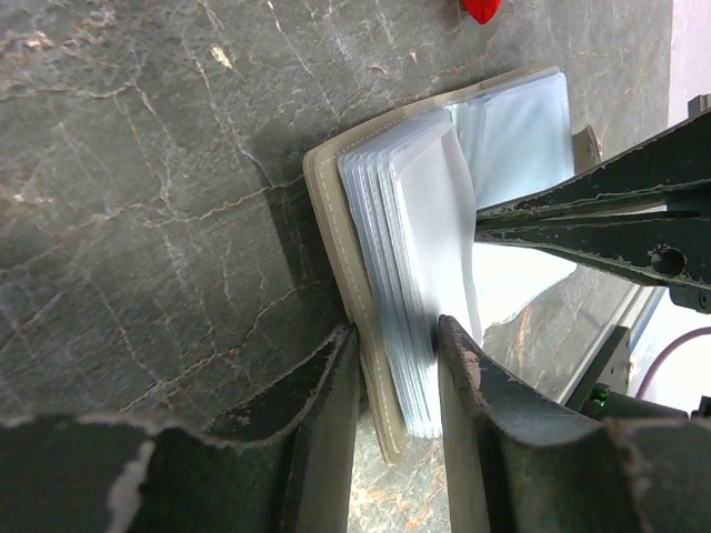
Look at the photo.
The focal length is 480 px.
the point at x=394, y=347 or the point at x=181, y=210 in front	The point at x=181, y=210.
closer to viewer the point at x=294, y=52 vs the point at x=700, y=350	The point at x=294, y=52.
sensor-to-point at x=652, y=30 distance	0.364 metres.
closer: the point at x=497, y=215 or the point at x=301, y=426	The point at x=301, y=426.
